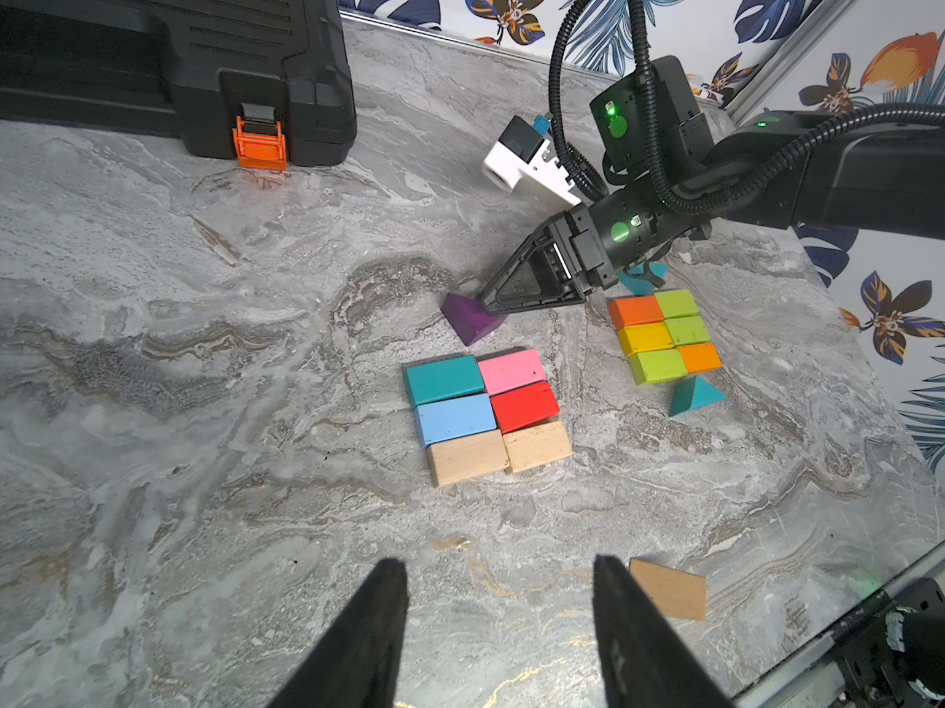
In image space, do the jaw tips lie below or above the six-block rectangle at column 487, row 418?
below
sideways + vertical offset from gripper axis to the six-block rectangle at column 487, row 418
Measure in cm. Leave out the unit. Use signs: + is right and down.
[-1.1, 10.8]
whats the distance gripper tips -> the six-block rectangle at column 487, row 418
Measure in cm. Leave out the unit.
23.7
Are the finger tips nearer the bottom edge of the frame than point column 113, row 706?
no
